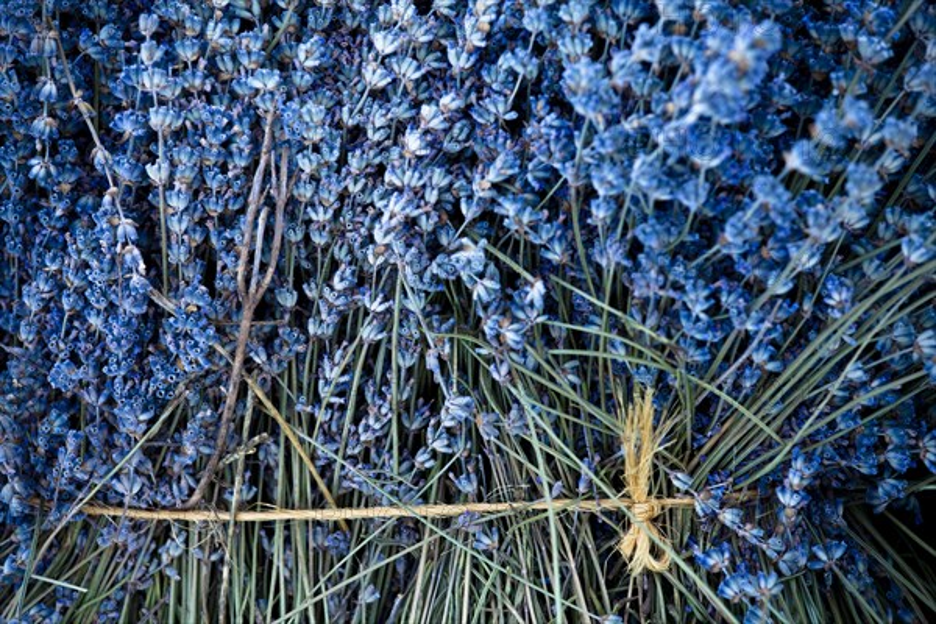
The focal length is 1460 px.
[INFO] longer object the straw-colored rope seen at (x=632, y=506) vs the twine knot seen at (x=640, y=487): the straw-colored rope
